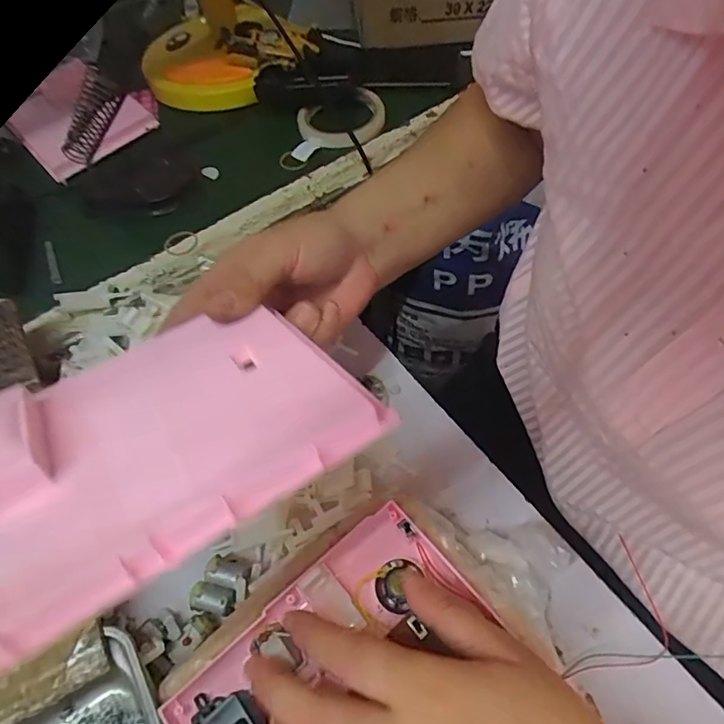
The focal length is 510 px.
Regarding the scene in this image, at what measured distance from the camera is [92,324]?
41.7cm

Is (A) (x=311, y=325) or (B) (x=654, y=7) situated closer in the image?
(B) (x=654, y=7)

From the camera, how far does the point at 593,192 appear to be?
0.229 m

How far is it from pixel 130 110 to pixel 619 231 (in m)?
0.549

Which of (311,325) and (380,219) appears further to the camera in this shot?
(380,219)

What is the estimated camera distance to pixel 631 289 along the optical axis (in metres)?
0.239

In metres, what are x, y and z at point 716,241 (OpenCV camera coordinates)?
(0.141, -0.048, 0.203)

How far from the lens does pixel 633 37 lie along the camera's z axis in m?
0.198

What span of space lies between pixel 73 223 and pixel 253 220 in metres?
0.196

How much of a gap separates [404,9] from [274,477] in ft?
2.051

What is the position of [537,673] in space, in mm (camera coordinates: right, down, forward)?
(75, 133, 219)

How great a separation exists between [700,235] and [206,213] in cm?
45.0

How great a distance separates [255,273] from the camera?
0.258m

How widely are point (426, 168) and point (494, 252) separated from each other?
0.398 meters

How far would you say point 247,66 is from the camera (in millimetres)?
603

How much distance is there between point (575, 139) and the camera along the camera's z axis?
224 millimetres

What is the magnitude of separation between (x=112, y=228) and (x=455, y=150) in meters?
0.362

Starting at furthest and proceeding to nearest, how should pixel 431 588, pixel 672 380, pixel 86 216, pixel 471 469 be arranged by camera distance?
pixel 86 216 > pixel 471 469 > pixel 431 588 > pixel 672 380

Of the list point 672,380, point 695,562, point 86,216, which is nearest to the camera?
point 672,380

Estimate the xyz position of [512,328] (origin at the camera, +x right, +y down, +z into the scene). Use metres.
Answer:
(0.111, -0.025, 0.379)

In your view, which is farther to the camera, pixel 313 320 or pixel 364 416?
pixel 313 320

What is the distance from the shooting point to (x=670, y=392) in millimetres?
234

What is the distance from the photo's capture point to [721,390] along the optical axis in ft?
0.727
